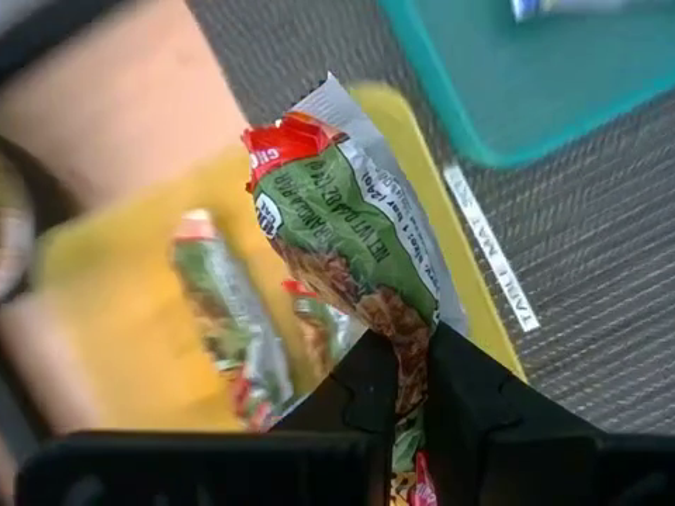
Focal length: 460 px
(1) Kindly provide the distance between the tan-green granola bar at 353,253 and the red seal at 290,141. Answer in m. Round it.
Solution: Close to 0.03 m.
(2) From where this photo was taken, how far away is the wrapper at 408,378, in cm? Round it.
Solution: 9 cm from the camera.
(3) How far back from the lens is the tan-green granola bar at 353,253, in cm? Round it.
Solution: 9 cm, roughly.
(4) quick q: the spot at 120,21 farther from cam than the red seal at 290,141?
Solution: Yes
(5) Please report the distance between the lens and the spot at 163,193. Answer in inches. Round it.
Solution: Depth: 11 in.
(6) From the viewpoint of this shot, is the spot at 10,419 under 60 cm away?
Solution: Yes
